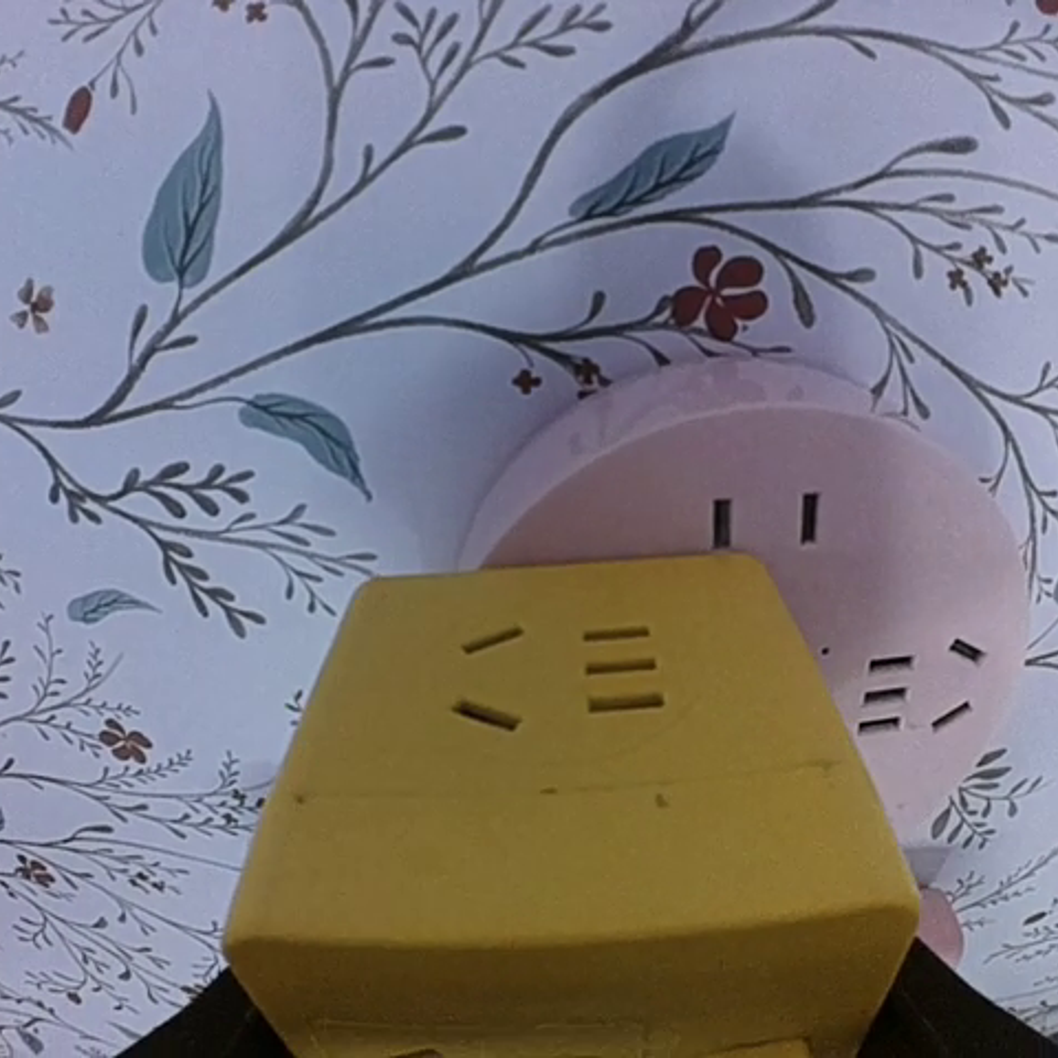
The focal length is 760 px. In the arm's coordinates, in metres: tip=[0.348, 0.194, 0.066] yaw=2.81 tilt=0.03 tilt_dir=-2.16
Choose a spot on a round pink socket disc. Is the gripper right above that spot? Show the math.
Round pink socket disc: at (895, 594)
Spot straight below the gripper: (573, 676)
Error right in the picture ≈ 0.049 m
Error up in the picture ≈ 0.033 m
Picture right, in the arm's axes = (cos(yaw), sin(yaw)) = (cos(2.81), sin(2.81)) = (-0.946, 0.326)
Picture up, in the arm's axes = (-sin(yaw), cos(yaw)) = (-0.326, -0.946)
Move = error right × picture right + error up × picture up = 0.049 × (-0.946, 0.326) + 0.033 × (-0.326, -0.946) = (-0.057, -0.015) m
Target = tip + move = (0.348, 0.194) + (-0.057, -0.015) = (0.291, 0.179) m
Distance to move = √((-0.057)² + (-0.015)²) = 0.059 m
Lined up (within 0.02 m)? 0.059 ≥ 0.02, so no
